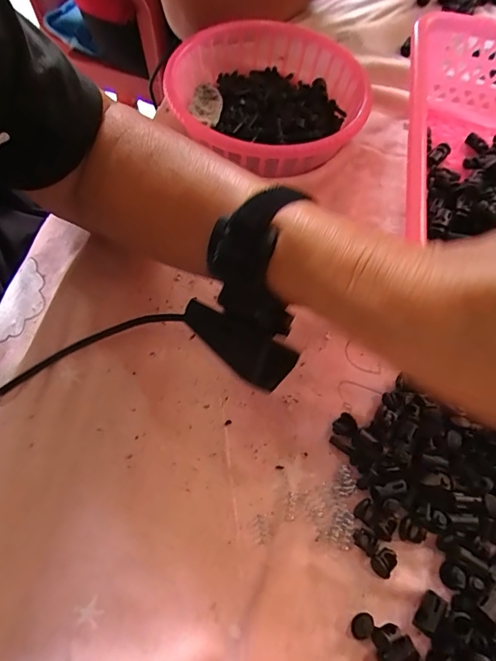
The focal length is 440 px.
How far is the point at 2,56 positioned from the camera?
0.214 metres

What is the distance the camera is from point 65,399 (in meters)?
0.281

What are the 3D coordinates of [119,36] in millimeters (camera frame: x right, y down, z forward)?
(-192, -437, 657)

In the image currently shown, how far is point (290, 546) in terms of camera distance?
0.248 meters

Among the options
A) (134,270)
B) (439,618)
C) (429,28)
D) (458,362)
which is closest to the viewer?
(458,362)

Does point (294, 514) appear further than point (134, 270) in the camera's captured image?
No

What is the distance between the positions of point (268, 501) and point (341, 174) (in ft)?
0.943

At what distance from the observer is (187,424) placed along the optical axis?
0.279 m

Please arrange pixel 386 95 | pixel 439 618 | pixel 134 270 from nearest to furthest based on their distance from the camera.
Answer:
pixel 439 618
pixel 134 270
pixel 386 95

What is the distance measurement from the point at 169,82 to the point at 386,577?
38.4 cm

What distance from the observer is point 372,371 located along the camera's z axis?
0.302 meters

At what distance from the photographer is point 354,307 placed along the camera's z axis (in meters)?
0.186

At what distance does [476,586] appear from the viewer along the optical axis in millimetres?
235

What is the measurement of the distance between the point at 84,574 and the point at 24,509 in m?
0.050

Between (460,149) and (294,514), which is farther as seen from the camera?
(460,149)

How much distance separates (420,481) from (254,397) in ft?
0.363

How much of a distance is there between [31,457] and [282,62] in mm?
401

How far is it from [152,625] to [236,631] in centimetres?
4.3

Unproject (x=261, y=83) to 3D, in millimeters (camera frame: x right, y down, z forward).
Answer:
(12, -229, 410)

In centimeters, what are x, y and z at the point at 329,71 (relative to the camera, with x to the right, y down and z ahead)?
(7.7, -24.3, 41.5)

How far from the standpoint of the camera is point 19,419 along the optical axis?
272mm

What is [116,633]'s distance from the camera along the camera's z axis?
0.224 m
